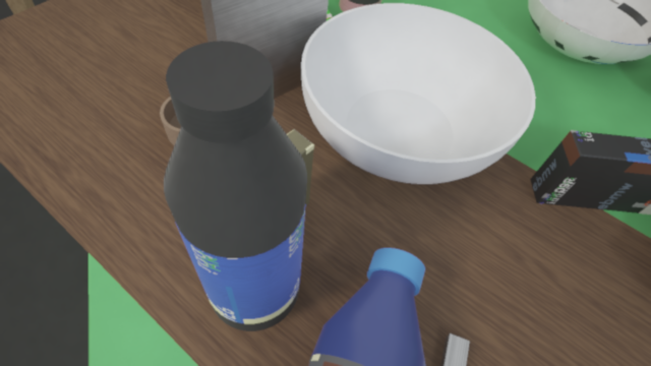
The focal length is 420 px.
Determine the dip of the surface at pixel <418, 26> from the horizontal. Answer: ~79°
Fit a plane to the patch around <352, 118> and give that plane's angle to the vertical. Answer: ~89°
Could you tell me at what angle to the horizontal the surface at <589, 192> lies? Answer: ~90°
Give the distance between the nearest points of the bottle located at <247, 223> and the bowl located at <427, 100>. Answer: ~6.2 cm
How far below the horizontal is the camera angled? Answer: ~55°
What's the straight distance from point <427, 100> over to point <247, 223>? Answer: ~25.6 cm
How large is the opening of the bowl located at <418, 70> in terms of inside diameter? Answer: ~15.7 cm
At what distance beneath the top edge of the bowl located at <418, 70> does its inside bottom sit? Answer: ~5.7 cm
